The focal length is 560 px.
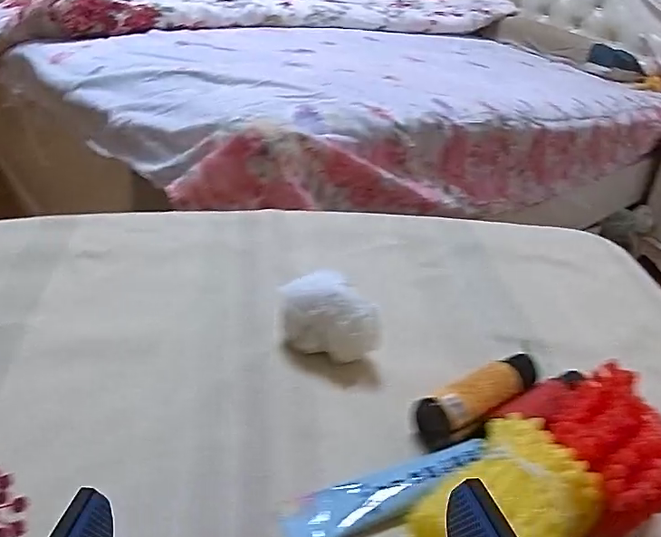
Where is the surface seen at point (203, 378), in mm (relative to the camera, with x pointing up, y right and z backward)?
(-50, -59, -249)

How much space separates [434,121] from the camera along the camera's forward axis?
0.770 metres

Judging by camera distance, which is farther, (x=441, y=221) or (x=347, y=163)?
(x=347, y=163)

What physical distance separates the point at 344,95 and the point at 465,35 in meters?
1.380

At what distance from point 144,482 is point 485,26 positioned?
211.2cm

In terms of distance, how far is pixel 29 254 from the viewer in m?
0.323

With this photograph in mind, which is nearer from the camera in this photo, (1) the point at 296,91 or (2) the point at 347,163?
(2) the point at 347,163

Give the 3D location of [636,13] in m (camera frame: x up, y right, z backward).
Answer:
(1.048, 1.210, -1.792)

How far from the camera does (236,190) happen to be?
1.686 feet

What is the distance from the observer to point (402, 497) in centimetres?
19.7

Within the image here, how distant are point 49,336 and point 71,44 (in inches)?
40.62

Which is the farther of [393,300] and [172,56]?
[172,56]

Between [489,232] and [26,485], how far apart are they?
13.89 inches

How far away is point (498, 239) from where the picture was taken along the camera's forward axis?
0.407m

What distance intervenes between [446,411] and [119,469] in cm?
13.5

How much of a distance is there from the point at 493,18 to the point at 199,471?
210.4 centimetres

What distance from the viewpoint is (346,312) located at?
256 mm

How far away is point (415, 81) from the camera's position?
94.0 cm

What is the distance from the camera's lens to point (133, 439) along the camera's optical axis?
0.212 m

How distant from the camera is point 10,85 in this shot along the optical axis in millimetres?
1189

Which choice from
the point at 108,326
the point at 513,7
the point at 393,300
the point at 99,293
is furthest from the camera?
the point at 513,7

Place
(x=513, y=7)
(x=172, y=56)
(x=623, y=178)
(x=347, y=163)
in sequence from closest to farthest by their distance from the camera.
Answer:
(x=347, y=163)
(x=172, y=56)
(x=623, y=178)
(x=513, y=7)

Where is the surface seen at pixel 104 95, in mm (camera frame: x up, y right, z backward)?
(274, -334, -771)
